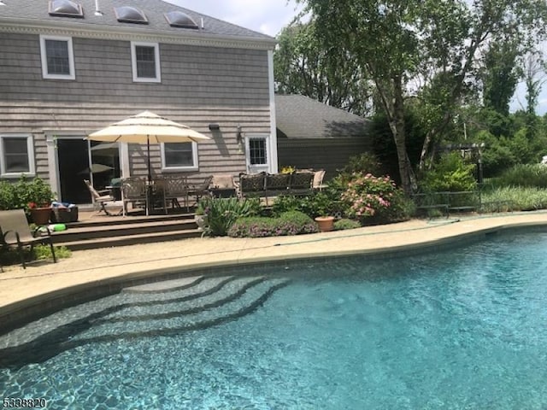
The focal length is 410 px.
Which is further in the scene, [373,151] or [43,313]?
[373,151]

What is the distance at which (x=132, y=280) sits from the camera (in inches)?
253

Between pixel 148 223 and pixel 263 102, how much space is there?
6031 mm

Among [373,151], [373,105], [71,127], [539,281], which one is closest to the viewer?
[539,281]

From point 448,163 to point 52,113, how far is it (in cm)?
1199

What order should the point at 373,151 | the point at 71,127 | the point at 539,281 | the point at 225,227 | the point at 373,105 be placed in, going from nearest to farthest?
the point at 539,281 → the point at 225,227 → the point at 71,127 → the point at 373,151 → the point at 373,105

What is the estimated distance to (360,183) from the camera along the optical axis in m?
11.2

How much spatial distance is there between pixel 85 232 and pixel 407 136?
12.2 meters

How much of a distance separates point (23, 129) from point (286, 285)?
8.95m

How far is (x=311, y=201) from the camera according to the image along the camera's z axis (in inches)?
426

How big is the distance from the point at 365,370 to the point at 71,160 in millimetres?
10553

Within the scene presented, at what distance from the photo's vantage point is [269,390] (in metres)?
3.82

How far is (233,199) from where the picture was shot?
33.9 ft

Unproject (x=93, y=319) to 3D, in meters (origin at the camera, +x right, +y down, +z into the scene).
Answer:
(-2.32, 1.48, 5.30)

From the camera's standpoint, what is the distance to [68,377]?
4035 millimetres

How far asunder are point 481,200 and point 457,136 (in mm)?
9741

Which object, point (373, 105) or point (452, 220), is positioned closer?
point (452, 220)

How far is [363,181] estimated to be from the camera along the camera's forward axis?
1116 centimetres

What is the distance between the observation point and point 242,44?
13203 millimetres

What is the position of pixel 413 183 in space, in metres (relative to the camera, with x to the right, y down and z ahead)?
(4.52, -0.70, 13.30)

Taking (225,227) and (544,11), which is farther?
(544,11)

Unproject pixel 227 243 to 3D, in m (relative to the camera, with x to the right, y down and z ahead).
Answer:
(-0.99, 0.83, 8.93)

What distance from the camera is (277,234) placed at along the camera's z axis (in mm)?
9633
